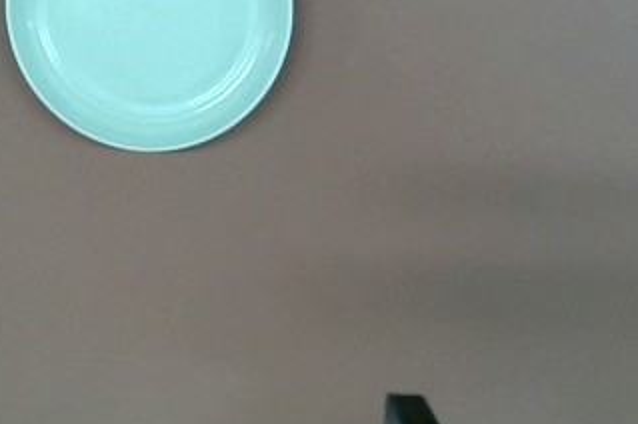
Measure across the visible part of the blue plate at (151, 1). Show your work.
Real size ≈ 19.8 cm
Edges: (7, 7), (293, 7)
Size in pixels = 293 - 7 = 286 px
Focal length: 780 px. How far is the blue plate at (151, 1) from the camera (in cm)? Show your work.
Depth = focal length · real size / size in pixels = 780 · 19.8 / 286 = 54.0 cm
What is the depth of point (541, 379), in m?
0.614
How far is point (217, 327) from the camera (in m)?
0.611
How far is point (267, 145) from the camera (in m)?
0.579
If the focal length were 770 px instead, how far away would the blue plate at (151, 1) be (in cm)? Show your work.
Depth = focal length · real size / size in pixels = 770 · 19.8 / 286 = 53.3 cm
